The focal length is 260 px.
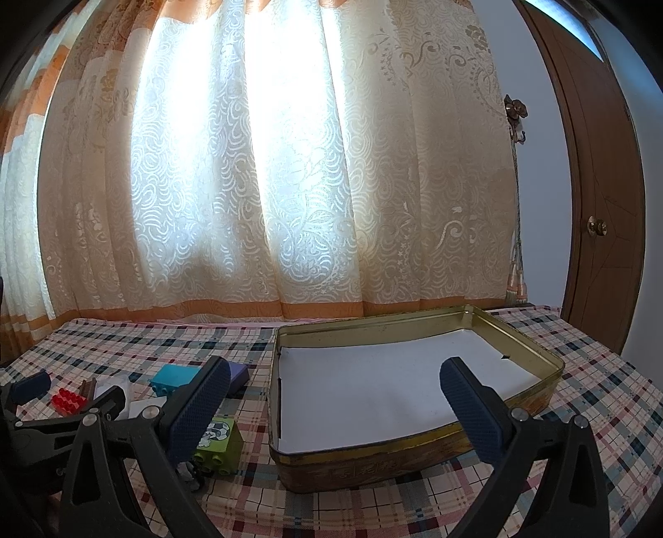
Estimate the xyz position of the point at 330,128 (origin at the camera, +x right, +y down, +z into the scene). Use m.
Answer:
(-0.007, -0.239, 0.337)

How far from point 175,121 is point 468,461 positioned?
25.16 inches

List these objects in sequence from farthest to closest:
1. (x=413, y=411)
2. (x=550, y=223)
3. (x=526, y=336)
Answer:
(x=550, y=223) → (x=526, y=336) → (x=413, y=411)

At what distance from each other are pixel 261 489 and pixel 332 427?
0.086 metres

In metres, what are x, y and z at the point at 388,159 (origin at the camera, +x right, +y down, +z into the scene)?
(0.086, -0.199, 0.365)

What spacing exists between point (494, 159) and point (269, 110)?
1.302 ft

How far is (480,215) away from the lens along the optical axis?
0.390 meters

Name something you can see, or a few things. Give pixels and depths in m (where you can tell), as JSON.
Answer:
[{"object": "green brick", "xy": [218, 439], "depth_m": 0.154}, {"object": "door", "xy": [601, 207]}, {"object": "gold tin", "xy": [414, 451], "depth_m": 0.139}]

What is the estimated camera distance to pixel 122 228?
35.6 centimetres

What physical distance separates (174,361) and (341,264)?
0.303 meters

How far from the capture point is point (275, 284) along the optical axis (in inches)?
16.95

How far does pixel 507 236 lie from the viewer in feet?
1.335

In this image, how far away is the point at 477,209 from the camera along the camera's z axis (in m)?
0.387

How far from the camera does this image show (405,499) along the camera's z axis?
0.422 feet

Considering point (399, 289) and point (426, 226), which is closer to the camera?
point (426, 226)

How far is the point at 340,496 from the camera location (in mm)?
137

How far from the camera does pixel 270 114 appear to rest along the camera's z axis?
328mm

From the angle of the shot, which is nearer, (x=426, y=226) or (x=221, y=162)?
(x=221, y=162)
